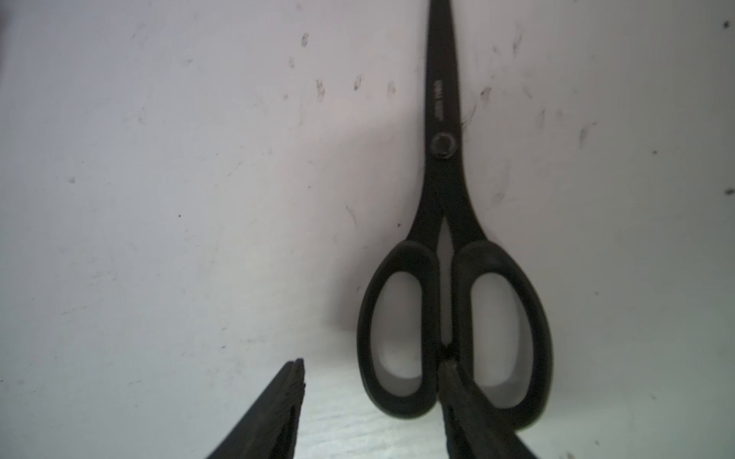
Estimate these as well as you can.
Query: Checking: how far is the desk seen at (159, 198) from my camera right now (meters)? No need to be exact.
Result: 0.13
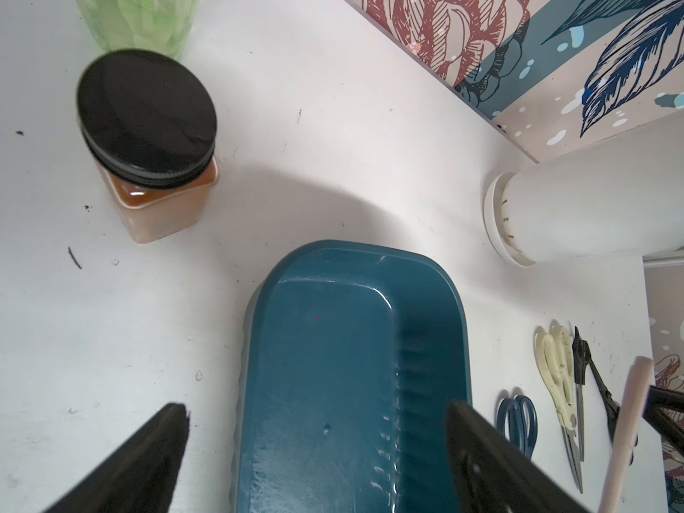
Query: Checking: how far is pixel (47, 189) from my camera right now (meters)? No need to be exact.
Result: 0.15
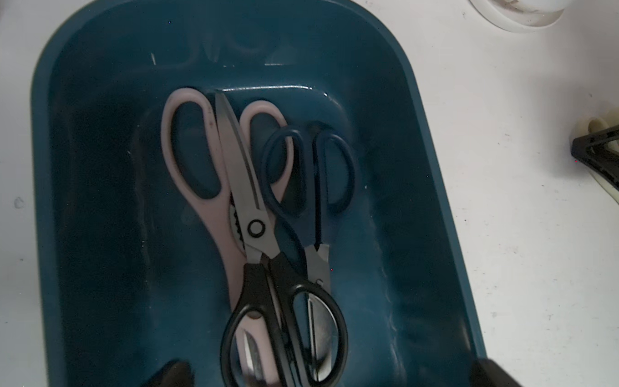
Query: Checking: how far is the teal storage box seen at (230, 2) from my camera right now (meters)? No need to be exact.
Result: 0.15
